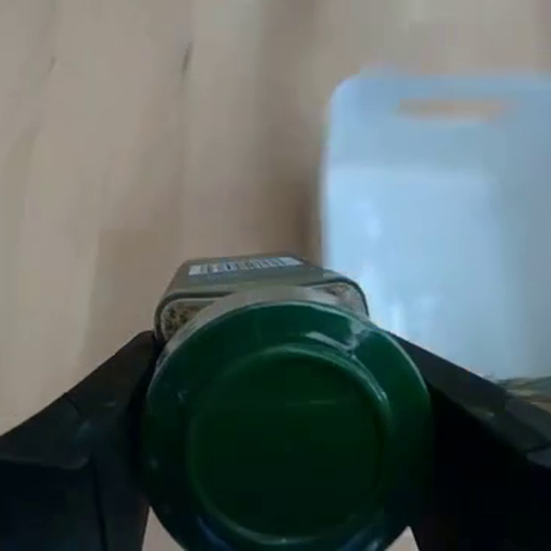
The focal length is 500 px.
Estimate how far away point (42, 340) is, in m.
0.275
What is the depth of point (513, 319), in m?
0.278
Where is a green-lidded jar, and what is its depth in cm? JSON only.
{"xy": [285, 430], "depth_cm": 7.2}
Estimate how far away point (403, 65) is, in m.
0.330
